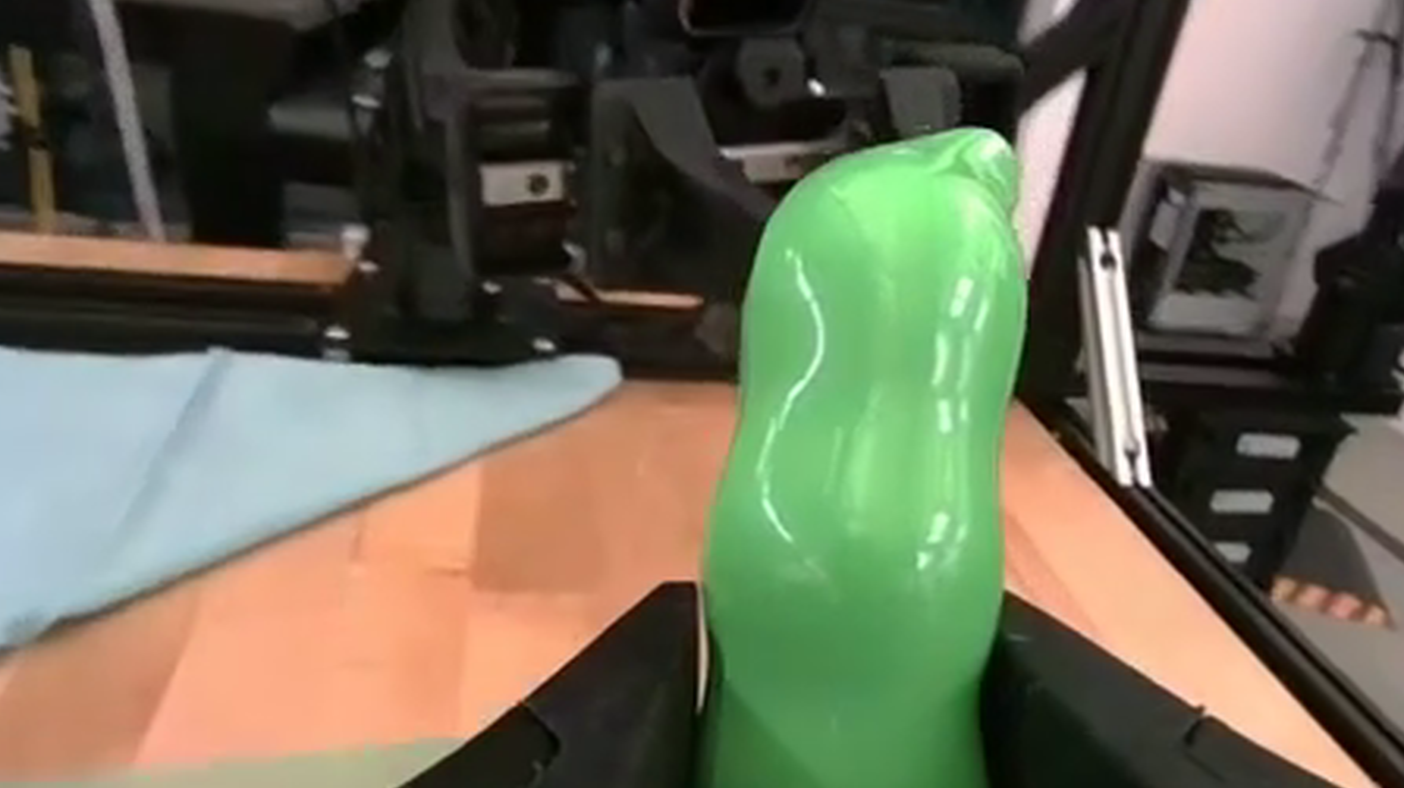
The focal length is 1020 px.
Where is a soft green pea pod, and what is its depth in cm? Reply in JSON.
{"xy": [849, 566], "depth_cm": 8.0}
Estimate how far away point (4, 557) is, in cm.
36.7
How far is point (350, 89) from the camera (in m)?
0.835
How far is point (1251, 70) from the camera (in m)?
3.231
